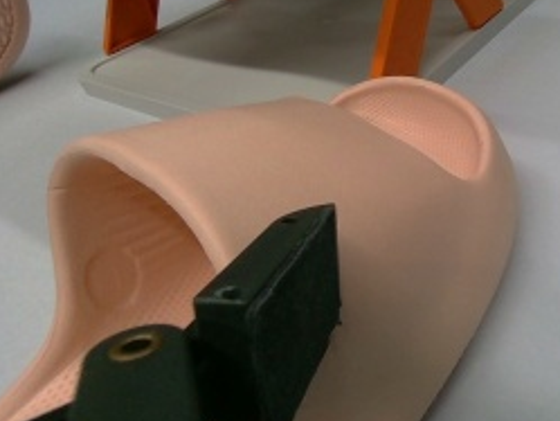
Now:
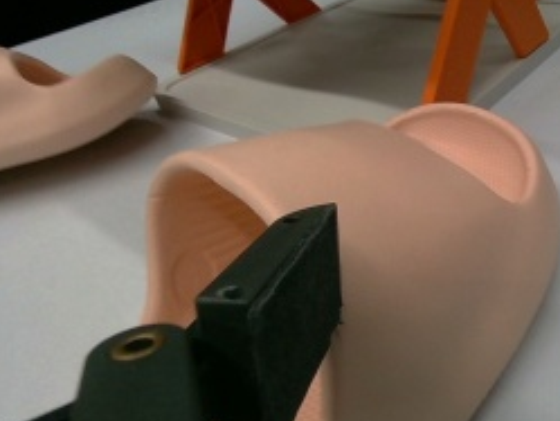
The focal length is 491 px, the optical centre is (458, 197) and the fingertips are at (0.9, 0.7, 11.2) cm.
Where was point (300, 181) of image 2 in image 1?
[222, 166]
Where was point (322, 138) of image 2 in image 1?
[253, 117]
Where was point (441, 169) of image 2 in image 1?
[386, 147]
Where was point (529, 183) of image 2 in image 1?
[483, 158]
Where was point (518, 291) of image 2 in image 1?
[475, 272]
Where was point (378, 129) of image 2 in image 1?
[319, 106]
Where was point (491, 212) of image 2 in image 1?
[442, 191]
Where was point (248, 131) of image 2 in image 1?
[175, 111]
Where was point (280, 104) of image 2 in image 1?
[217, 84]
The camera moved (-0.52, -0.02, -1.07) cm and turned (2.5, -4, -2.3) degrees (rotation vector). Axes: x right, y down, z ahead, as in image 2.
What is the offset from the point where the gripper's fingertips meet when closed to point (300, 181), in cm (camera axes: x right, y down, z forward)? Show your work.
Match in image 1: (222, 166)
Lens distortion: small
With the camera's turn undone = (222, 166) rotated by (-2.5, 4, 2.3) degrees = (264, 180)
Shift in x = 264 − 300 = -36 px
Pixels from centre = 264 − 458 = -194 px
Depth = (focal length × move right − pixels from centre × move ahead) ÷ shift = (491 × (-0.52) − (-194) × (-1.07)) ÷ (-36) = (-255.32 − 207.58) ÷ (-36) = -462.9 ÷ (-36) = 12.9 cm
Right of the camera = (x − centre x) × depth ÷ focal length = (300 − 458) × 12.9 ÷ 491 = -4.2 cm
Down from the camera = (y − centre y) × depth ÷ focal length = (181 − 197) × 12.9 ÷ 491 = -0.4 cm
Offset = (right, down, depth) − fingertips = (-4.2, -0.4, 12.9) − (0.9, 0.7, 11.2) = (-5.1, -1.1, 1.7) cm
Is that point where the fingertips would close? no
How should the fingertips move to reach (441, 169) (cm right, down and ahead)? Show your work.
Match in image 1: (386, 147)
Lens distortion: small
With the camera's turn undone = (386, 147) rotated by (-2.5, 4, 2.3) degrees = (423, 167)
Shift in x = 423 − 441 = -18 px
Pixels from centre = 423 − 458 = -35 px
Depth = (focal length × move right − pixels from centre × move ahead) ÷ shift = (491 × (-0.52) − (-35) × (-1.07)) ÷ (-18) = (-255.32 − 37.45) ÷ (-18) = -292.77 ÷ (-18) = 16.3 cm
Right of the camera = (x − centre x) × depth ÷ focal length = (441 − 458) × 16.3 ÷ 491 = -0.6 cm
Down from the camera = (y − centre y) × depth ÷ focal length = (169 − 197) × 16.3 ÷ 491 = -0.9 cm
Offset = (right, down, depth) − fingertips = (-0.6, -0.9, 16.3) − (0.9, 0.7, 11.2) = (-1.5, -1.6, 5.1) cm
Is that point where the fingertips would close? no
